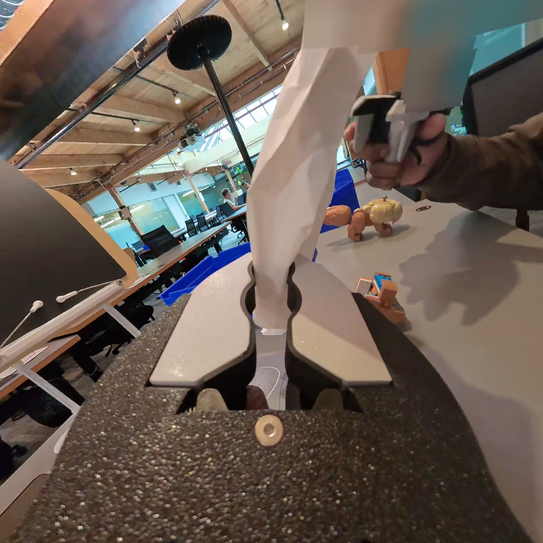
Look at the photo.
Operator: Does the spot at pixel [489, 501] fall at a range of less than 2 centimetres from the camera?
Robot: No.
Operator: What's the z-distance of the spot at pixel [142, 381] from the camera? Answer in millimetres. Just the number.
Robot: 63
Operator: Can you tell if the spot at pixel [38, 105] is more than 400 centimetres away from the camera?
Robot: No.
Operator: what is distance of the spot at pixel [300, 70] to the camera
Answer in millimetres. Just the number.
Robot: 76
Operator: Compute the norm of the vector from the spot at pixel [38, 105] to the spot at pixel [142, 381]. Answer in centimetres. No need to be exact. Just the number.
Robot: 349
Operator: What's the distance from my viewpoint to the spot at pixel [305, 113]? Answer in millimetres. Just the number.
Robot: 77
